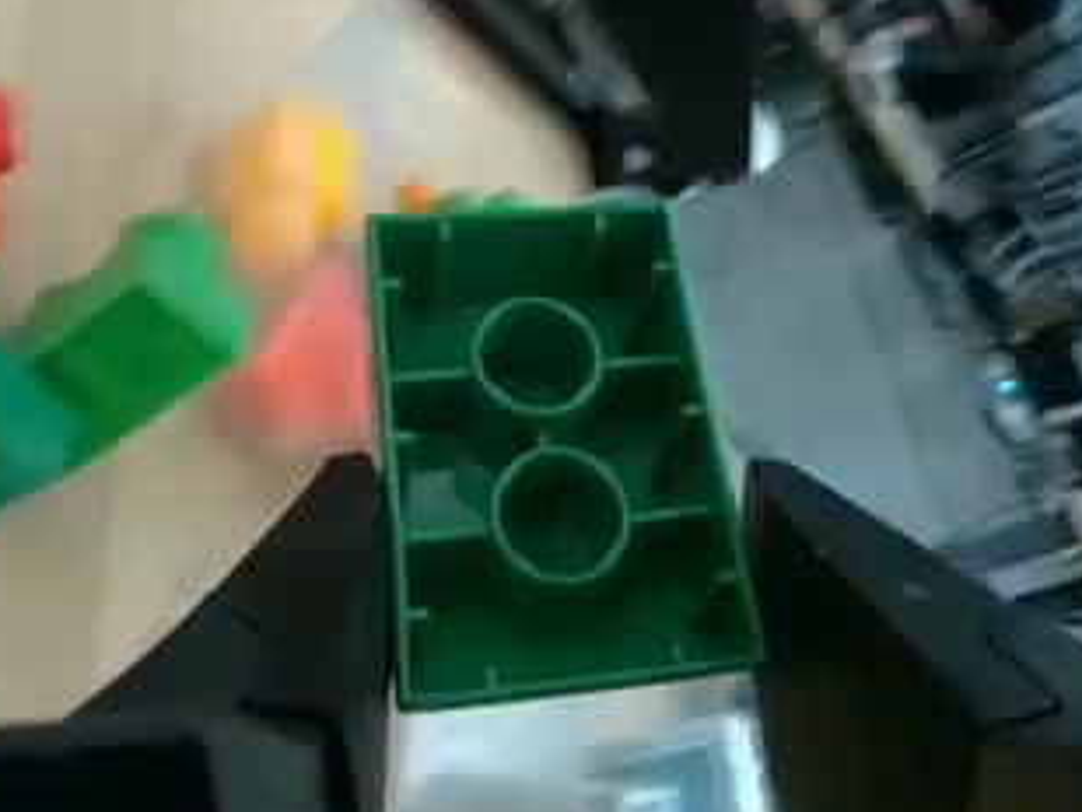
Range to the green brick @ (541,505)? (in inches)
4.0 in.
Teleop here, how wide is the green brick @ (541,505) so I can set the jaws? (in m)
0.030 m.
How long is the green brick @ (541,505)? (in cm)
4.5 cm.
